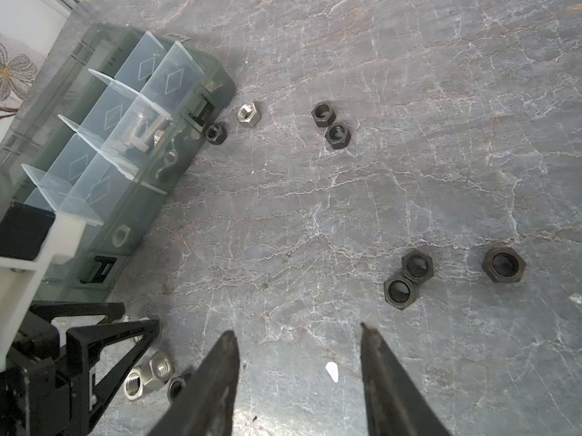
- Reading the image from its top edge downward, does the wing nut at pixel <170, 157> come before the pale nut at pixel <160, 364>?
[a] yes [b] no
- a
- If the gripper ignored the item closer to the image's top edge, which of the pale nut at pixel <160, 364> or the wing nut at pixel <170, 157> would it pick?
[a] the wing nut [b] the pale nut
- b
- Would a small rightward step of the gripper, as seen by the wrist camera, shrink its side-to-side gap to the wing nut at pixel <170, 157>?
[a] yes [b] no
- b
